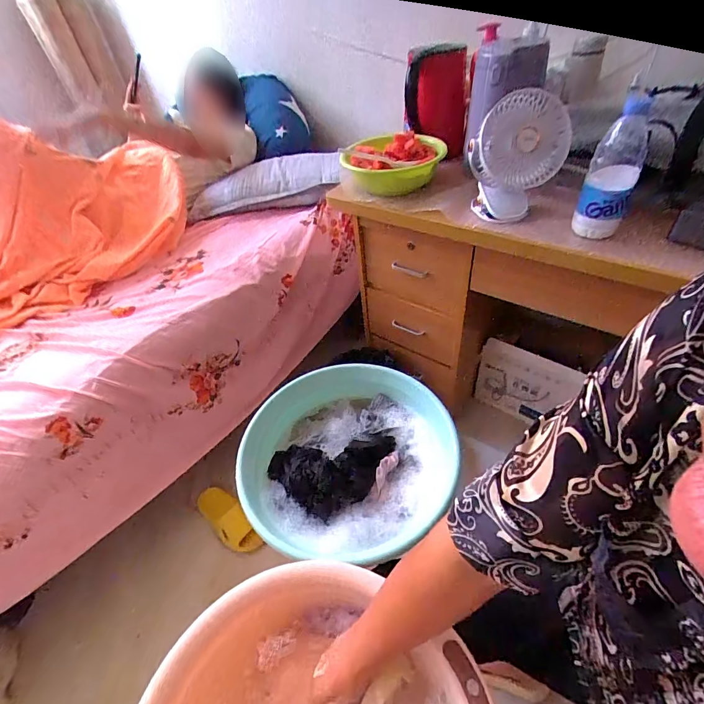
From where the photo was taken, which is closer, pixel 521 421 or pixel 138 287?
pixel 138 287

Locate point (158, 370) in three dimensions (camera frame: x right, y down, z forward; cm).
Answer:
(-44.9, 4.4, 88.8)

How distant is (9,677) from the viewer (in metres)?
0.882

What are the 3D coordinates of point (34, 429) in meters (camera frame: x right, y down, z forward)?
(-0.608, 0.149, 0.733)

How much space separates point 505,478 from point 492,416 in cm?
104.8

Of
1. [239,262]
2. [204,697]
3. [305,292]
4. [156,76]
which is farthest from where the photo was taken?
[156,76]

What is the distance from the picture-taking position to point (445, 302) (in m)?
1.101

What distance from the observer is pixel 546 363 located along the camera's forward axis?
1.124 meters

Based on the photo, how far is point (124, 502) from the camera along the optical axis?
3.016 ft

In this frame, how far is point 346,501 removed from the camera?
60.0cm

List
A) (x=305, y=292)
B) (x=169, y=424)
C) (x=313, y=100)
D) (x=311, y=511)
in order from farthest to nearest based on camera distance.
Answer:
(x=313, y=100), (x=305, y=292), (x=169, y=424), (x=311, y=511)

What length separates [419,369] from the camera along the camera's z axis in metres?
1.248

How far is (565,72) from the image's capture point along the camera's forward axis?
0.881 m

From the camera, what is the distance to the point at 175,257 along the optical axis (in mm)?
1181

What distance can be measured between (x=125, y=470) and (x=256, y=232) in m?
0.781

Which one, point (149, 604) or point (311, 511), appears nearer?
point (311, 511)

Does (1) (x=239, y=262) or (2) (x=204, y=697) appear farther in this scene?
(1) (x=239, y=262)

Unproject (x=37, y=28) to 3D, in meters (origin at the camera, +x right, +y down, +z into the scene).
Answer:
(-1.354, -1.391, 1.647)

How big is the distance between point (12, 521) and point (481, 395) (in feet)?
4.037

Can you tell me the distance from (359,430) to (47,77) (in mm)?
2364

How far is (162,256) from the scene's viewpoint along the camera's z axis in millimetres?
1179

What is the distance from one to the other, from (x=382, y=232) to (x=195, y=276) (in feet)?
1.730

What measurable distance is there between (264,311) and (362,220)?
0.390 metres
